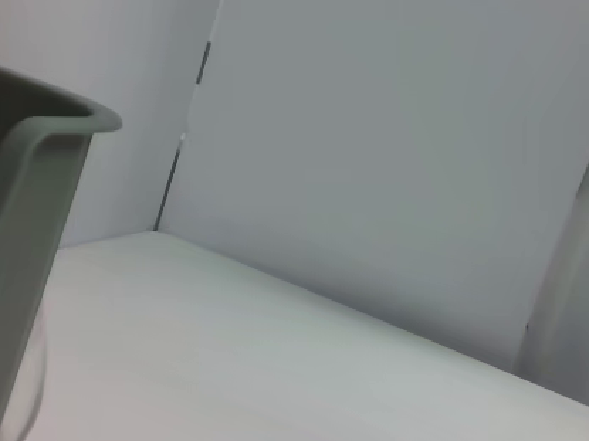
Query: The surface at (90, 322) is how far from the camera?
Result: 61.3 centimetres.
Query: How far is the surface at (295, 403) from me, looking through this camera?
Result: 58.1 centimetres.
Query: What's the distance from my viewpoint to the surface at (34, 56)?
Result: 62.6 centimetres.
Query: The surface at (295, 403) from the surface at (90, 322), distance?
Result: 15.6 centimetres.
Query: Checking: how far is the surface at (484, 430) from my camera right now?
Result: 63.7 centimetres.
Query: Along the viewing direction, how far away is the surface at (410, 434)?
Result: 59.0 centimetres.
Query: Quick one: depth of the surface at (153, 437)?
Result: 48.2 centimetres.
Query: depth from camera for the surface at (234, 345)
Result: 65.2 centimetres.
